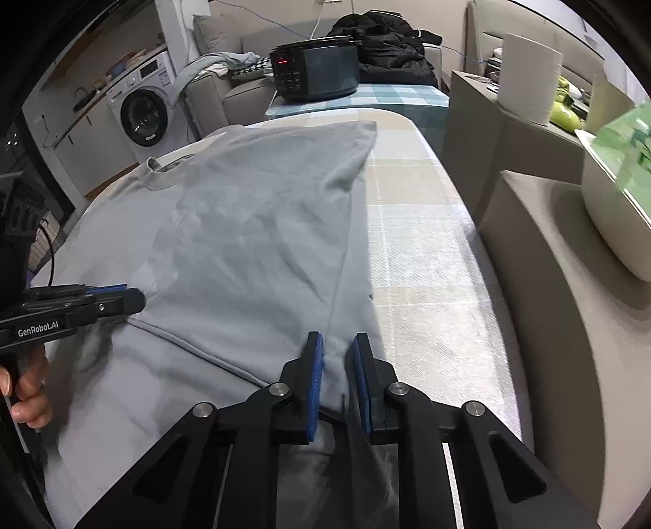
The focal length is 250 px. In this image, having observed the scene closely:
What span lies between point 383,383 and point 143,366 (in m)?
0.172

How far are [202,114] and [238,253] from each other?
1525 mm

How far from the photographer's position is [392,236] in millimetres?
181

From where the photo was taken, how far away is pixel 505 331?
13.3cm

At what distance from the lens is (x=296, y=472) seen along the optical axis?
10.1 cm

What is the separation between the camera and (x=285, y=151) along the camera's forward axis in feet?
0.777

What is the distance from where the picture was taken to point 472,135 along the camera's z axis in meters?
0.350

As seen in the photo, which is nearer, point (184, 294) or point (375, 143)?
point (184, 294)

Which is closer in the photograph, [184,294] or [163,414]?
[163,414]

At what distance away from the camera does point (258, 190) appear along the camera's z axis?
0.217m

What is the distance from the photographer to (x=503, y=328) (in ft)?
0.440

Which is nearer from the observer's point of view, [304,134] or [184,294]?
[184,294]

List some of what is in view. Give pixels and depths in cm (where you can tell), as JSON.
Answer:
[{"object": "T-shirt", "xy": [252, 228], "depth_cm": 19.0}, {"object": "washing machine", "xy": [142, 118]}, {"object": "black appliance", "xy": [317, 73], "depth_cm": 55.7}, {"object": "paper roll", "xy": [528, 77]}, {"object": "grey bench", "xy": [549, 326], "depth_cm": 9.4}, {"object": "white bowl", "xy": [610, 211]}]

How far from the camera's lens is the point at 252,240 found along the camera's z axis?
0.182 metres

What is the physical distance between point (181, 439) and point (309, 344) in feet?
0.230

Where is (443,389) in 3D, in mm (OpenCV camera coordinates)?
(59, 60, 122)

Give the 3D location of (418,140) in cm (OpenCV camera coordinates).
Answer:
(10.1, -17.6, 26.3)

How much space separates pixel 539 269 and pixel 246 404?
149 millimetres
